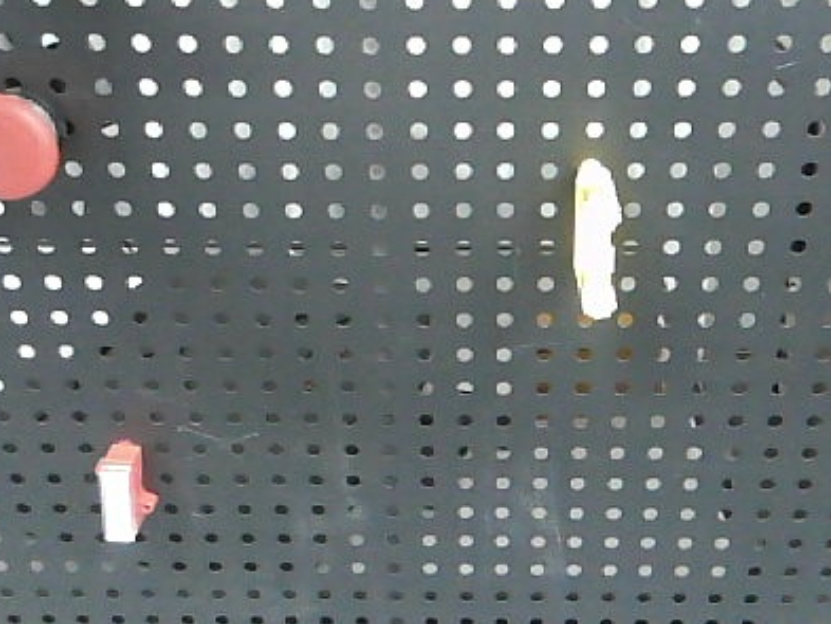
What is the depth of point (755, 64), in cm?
36.2
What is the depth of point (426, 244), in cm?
39.4
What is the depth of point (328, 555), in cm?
45.9
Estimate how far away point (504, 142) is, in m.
0.377
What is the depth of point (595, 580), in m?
0.463
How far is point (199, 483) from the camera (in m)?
0.445
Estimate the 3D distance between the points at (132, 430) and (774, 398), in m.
0.266
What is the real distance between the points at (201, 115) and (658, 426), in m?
0.217
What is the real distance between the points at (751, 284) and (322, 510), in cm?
20.5
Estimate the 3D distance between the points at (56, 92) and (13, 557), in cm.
22.2
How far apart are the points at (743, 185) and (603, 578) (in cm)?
19.3
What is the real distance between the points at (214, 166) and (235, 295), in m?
0.054
